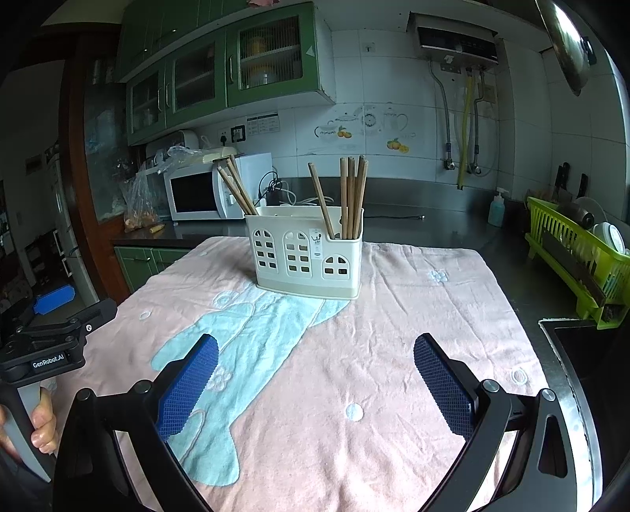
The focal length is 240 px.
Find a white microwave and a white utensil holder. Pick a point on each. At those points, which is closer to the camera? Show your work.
White microwave: pixel (197, 194), depth ≈ 91.5 cm
White utensil holder: pixel (296, 256), depth ≈ 39.6 cm
Comparison: 39.6 < 91.5
Closer: white utensil holder
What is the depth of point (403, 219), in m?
0.845
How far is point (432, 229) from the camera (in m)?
0.753
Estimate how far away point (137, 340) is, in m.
0.319
